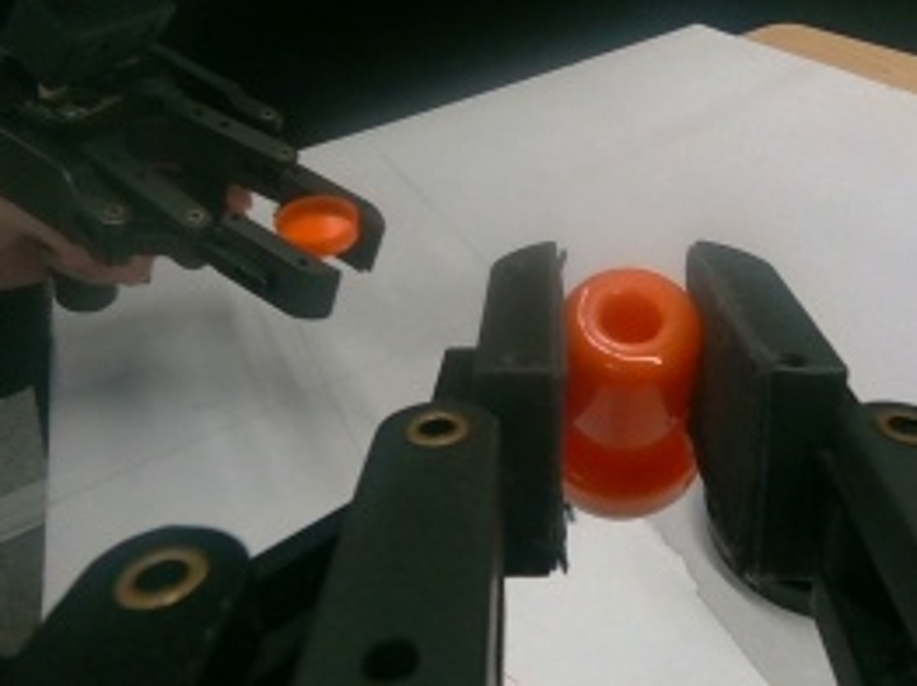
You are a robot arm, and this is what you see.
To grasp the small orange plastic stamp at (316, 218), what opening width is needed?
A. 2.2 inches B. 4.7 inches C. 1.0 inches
C. 1.0 inches
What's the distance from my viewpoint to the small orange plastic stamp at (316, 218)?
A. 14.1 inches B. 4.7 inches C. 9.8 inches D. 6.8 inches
C. 9.8 inches
